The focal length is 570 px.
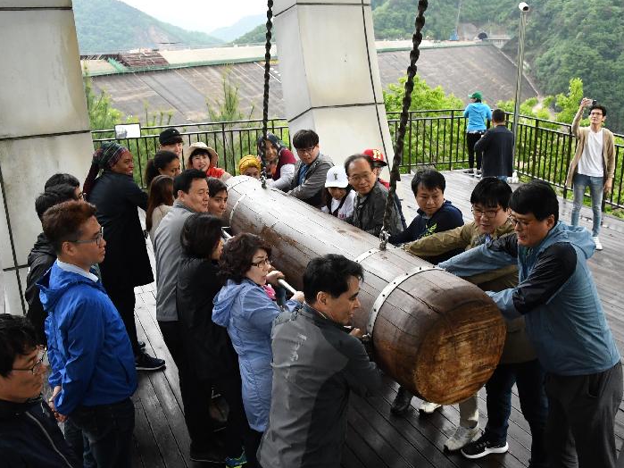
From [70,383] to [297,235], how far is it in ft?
4.61

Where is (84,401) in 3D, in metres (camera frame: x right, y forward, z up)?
(-1.00, 2.56, -0.74)

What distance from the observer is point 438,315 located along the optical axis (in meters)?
2.17

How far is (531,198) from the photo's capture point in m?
2.33

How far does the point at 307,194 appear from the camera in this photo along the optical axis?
430 centimetres

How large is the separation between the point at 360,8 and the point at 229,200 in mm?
3678

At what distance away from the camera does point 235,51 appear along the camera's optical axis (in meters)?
47.6

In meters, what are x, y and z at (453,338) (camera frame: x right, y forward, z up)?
(0.55, 2.21, -0.40)

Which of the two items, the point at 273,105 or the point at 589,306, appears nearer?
the point at 589,306

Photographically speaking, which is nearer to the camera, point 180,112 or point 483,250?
point 483,250

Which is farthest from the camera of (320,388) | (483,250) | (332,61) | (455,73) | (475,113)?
(455,73)

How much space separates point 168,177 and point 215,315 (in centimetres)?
171

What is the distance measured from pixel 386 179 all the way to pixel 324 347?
17.6ft

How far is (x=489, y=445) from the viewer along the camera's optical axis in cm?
333

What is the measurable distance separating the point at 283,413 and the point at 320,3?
5.59 metres

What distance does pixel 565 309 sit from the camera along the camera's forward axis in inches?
93.7

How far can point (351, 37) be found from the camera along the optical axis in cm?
685

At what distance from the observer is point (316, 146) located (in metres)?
4.41

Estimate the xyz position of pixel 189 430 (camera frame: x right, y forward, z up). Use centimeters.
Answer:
(-72, 343, -117)

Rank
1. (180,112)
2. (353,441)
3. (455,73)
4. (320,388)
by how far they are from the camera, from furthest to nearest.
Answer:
(455,73), (180,112), (353,441), (320,388)

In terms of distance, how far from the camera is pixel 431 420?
146 inches

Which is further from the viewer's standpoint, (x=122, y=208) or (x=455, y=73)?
(x=455, y=73)

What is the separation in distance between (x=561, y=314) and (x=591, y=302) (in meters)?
0.14
